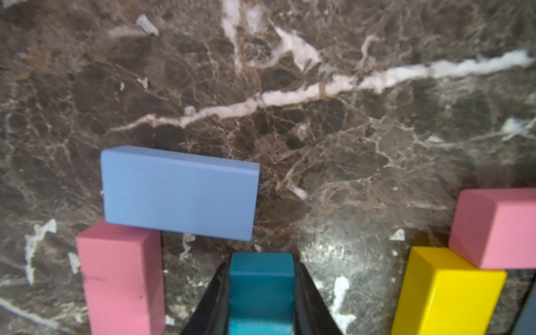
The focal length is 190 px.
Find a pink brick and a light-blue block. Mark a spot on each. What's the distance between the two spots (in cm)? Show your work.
Pink brick: at (120, 253), depth ≈ 7.9 cm
Light-blue block: at (170, 191), depth ≈ 7.3 cm
Difference across the image ≈ 3.5 cm
Depth difference = 7.9 - 7.3 = 0.6 cm
Straight-line distance = √(difference across the image² + depth difference²) = √(3.5² + 0.6²) = 3.6 cm
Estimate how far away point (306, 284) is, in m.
0.076
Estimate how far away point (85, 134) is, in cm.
8.3
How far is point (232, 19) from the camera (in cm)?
7.2
